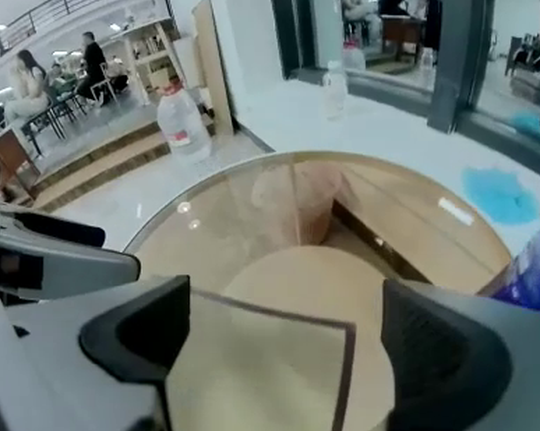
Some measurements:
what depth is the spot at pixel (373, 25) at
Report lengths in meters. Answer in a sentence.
The spot at pixel (373, 25) is at a depth of 2.201 m.
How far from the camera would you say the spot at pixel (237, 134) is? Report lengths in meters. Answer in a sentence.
The distance from the camera to the spot at pixel (237, 134) is 1.454 m.
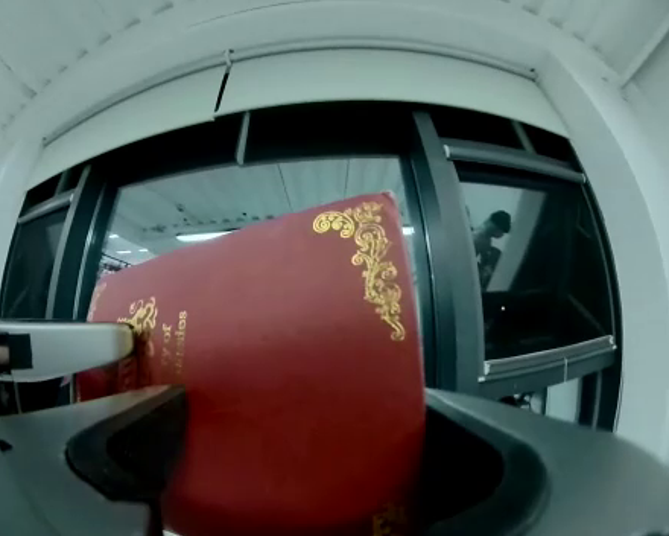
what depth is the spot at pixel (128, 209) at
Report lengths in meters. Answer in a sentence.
The spot at pixel (128, 209) is at a depth of 1.079 m.
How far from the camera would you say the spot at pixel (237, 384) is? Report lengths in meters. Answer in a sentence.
The distance from the camera to the spot at pixel (237, 384) is 0.092 m.
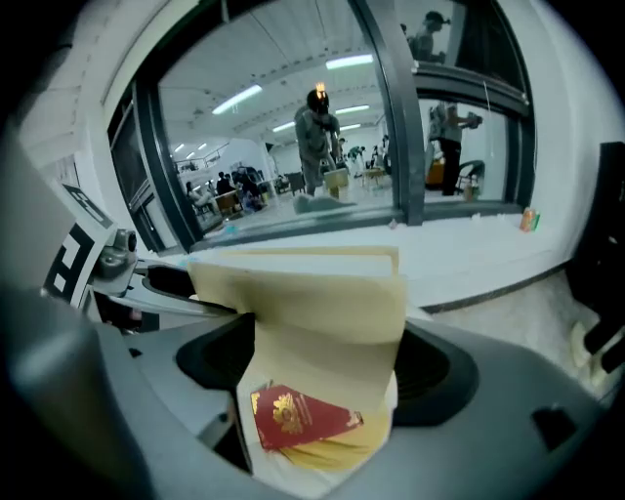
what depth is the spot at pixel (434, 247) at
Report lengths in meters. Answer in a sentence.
The spot at pixel (434, 247) is at a depth of 0.499 m.
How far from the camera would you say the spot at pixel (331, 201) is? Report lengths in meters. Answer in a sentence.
The distance from the camera to the spot at pixel (331, 201) is 1.126 m.
